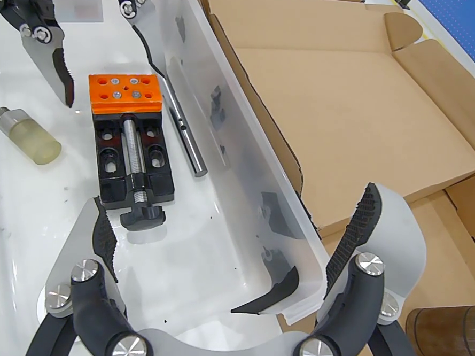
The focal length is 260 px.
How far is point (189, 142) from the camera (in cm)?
25.5
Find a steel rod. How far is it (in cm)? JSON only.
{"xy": [185, 131], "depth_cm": 25.7}
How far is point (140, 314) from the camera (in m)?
0.195
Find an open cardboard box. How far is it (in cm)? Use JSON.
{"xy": [360, 121], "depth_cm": 27.3}
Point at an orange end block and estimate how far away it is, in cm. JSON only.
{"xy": [126, 94], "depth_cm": 21.4}
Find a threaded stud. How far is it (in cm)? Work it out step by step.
Pixel: (32, 140)
Edges: (16, 145), (37, 122)
Apparent size = sqrt((37 - 16)^2 + (145 - 122)^2) = 31 px
Physical size: about 2.4 cm
Distance = focal length * physical size / apparent size = 260 * 2.4 / 31 = 20.1 cm
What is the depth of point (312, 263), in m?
0.155
